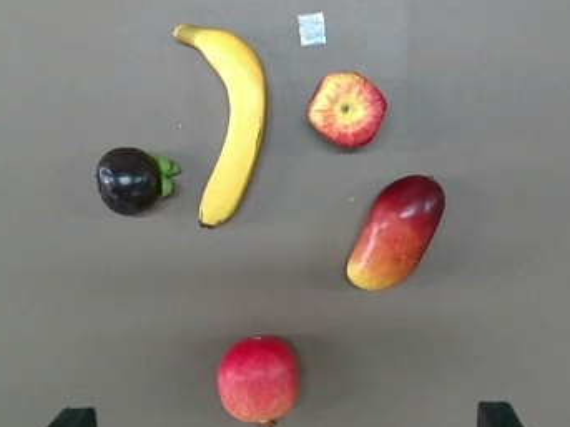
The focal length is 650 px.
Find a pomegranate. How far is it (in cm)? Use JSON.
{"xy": [258, 368], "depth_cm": 58.9}
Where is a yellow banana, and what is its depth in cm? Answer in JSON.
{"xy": [225, 52], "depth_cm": 58.7}
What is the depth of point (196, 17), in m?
0.61
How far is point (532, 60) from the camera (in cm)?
62.6
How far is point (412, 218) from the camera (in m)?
0.58
